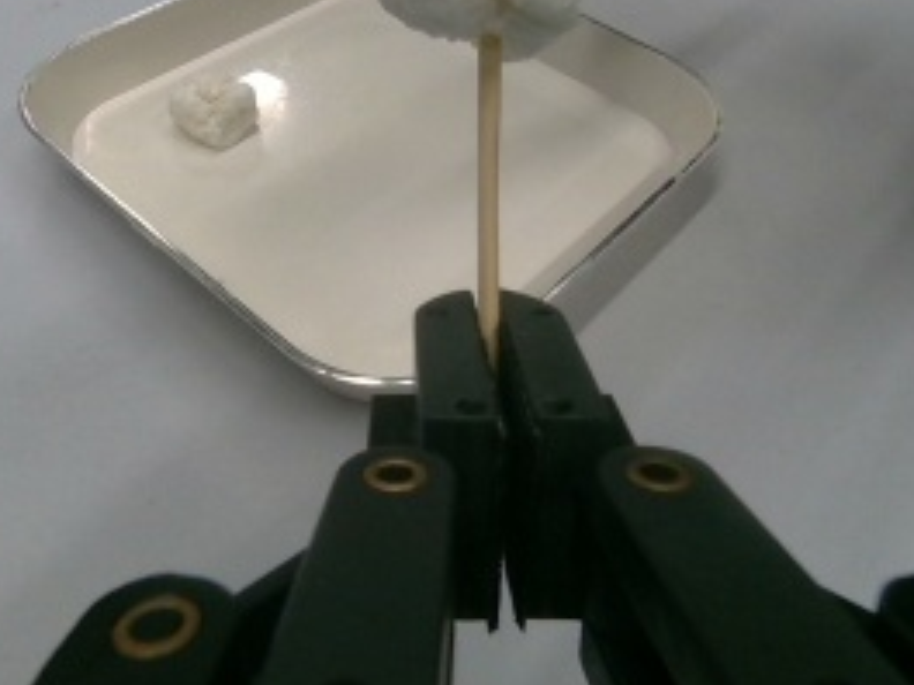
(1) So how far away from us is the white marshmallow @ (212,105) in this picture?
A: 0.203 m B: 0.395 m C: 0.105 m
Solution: A: 0.203 m
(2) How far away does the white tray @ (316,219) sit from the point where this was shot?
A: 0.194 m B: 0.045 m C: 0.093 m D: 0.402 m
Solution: A: 0.194 m
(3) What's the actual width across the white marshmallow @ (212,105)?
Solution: 0.023 m
